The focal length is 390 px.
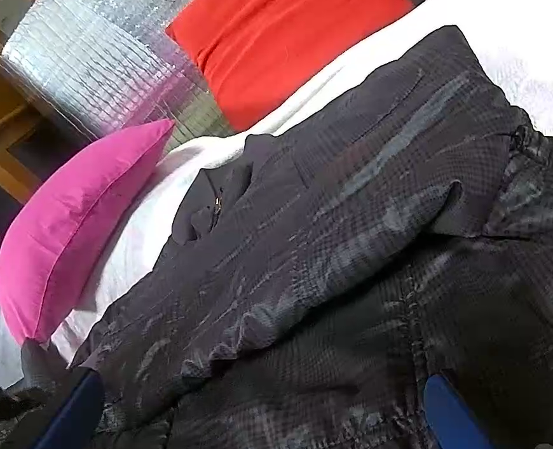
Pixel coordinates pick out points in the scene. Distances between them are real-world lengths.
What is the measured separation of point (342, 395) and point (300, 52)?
1.934ft

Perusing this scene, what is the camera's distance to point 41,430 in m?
0.070

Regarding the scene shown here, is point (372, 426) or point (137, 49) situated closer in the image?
point (372, 426)

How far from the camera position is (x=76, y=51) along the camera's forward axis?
81.4 cm

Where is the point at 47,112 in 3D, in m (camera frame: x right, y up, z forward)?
(-0.619, 0.317, 0.908)

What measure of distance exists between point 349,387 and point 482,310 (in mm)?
59

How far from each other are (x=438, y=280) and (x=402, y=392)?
0.048 meters

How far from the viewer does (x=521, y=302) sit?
11.2cm

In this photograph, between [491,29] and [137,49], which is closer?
[491,29]

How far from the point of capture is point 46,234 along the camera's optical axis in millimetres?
476

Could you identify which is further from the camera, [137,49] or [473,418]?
[137,49]

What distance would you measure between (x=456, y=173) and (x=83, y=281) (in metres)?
0.552

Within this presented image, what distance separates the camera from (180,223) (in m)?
0.478

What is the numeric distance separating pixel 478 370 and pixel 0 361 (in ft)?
2.594

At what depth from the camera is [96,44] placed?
2.659ft

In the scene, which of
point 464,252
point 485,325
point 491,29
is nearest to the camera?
point 485,325

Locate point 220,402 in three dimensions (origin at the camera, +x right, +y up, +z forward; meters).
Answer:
(-0.030, -0.097, 0.196)

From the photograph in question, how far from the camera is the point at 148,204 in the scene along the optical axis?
0.547 m

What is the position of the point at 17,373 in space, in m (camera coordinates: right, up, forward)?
(-0.471, -0.264, 0.561)

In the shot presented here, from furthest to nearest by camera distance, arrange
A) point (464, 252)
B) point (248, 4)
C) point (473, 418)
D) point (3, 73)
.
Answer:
point (3, 73) > point (248, 4) > point (464, 252) > point (473, 418)

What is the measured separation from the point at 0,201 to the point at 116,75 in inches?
17.61

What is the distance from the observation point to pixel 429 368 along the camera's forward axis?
0.123 m

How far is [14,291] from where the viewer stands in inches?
18.52
